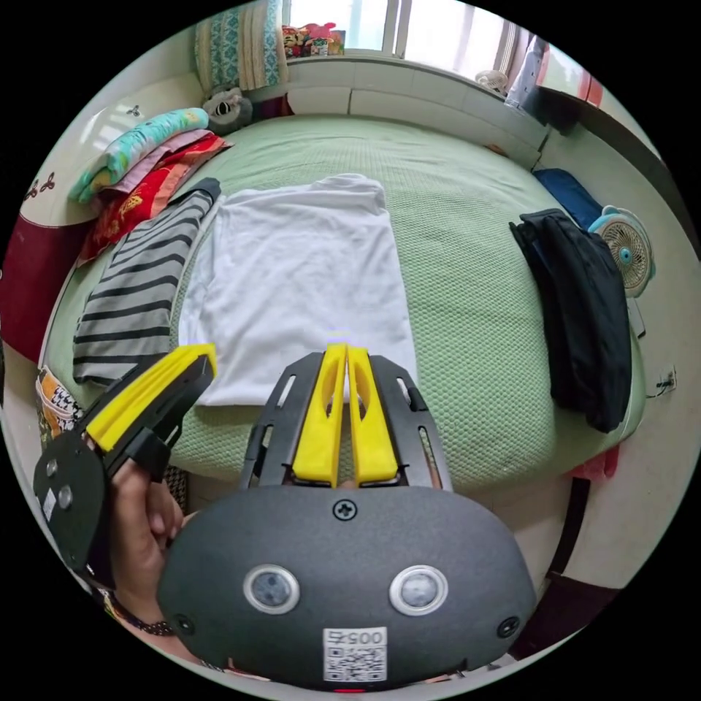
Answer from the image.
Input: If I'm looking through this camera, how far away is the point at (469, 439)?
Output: 7.3 inches.
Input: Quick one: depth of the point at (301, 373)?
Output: 3.8 inches.
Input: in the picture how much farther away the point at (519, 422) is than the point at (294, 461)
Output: 5.0 inches.
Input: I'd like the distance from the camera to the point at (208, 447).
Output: 7.1 inches.
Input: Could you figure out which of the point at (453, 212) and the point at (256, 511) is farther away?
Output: The point at (453, 212).
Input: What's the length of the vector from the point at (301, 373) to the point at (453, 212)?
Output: 16.0 inches.
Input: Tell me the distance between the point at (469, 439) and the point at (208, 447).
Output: 11.3 inches.
